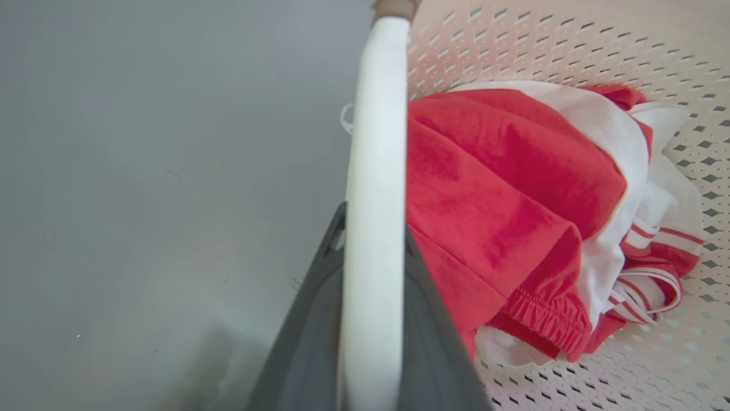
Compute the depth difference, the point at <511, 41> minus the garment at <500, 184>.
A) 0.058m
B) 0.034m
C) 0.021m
C) 0.021m
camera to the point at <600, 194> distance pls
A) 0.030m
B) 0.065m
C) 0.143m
C) 0.143m
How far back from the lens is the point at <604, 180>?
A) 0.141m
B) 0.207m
A) 0.141m
